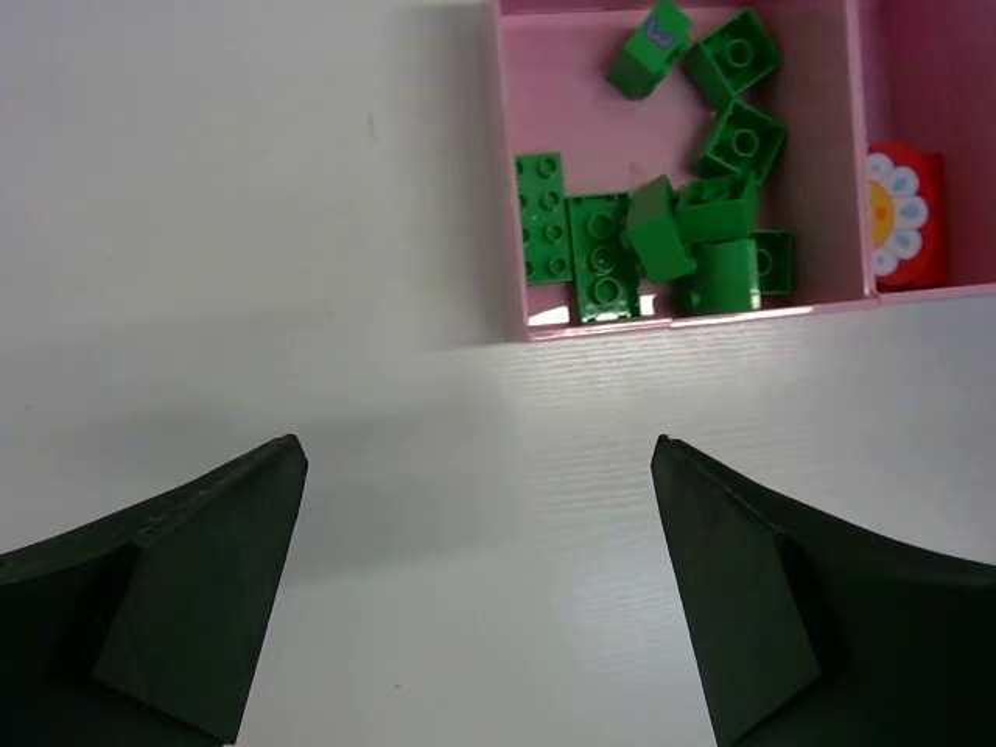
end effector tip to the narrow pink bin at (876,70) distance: 32.6 cm
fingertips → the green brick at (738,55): 26.1 cm
